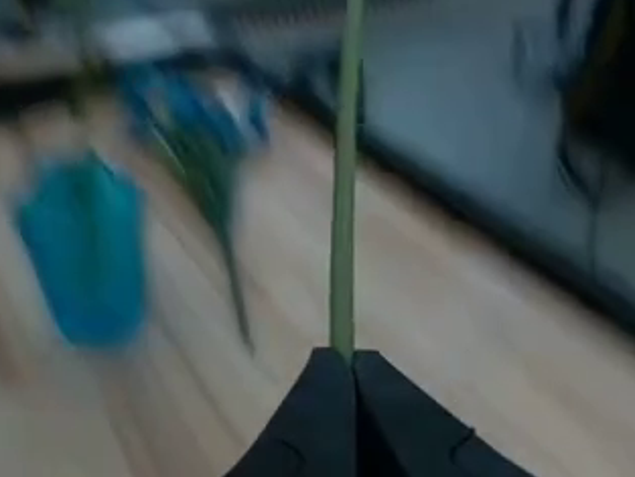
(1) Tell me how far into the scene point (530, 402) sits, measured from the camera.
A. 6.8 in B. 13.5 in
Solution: B. 13.5 in
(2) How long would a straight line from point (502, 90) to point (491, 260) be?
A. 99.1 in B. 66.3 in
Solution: A. 99.1 in
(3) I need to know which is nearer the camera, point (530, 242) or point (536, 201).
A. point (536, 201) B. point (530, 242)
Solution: B. point (530, 242)
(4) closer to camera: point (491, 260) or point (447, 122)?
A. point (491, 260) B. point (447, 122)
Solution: A. point (491, 260)
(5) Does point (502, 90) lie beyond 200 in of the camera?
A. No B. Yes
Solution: A. No
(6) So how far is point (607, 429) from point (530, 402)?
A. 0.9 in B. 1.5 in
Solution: B. 1.5 in
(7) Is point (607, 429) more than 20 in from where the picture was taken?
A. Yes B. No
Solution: B. No
